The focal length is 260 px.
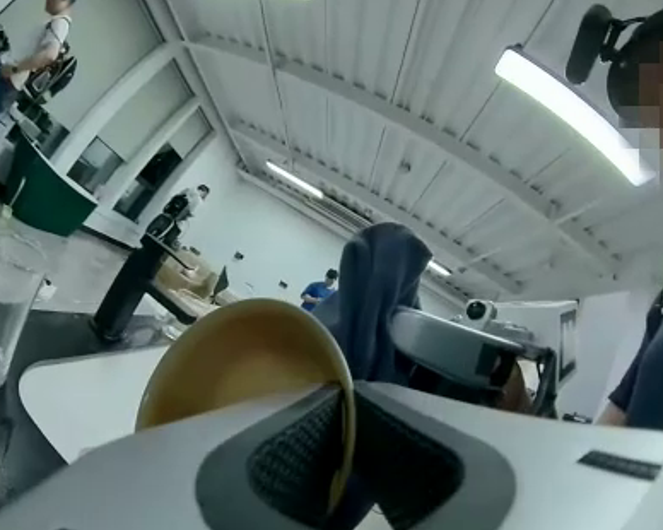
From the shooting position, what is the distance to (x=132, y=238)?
3.72 meters

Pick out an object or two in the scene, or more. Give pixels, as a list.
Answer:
- tan bowl (233, 373)

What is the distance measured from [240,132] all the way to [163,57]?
5.848 feet

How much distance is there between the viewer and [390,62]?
5.809 ft

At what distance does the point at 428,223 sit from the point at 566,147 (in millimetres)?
2344

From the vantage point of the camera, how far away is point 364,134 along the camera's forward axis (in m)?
2.80

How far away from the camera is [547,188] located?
1.89 meters

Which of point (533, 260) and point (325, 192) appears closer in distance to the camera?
point (533, 260)

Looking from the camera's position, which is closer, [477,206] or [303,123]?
[477,206]

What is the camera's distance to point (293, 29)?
189.9cm

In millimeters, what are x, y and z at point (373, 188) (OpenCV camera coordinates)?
(638, -1162, 3810)

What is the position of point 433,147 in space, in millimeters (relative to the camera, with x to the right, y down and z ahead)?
(930, -1072, 2143)

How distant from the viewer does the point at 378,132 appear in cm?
263.3

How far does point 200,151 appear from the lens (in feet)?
13.53

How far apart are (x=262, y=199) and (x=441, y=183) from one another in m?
3.38

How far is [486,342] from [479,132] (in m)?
2.43

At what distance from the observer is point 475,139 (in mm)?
1971

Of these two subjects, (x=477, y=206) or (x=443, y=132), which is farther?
(x=477, y=206)
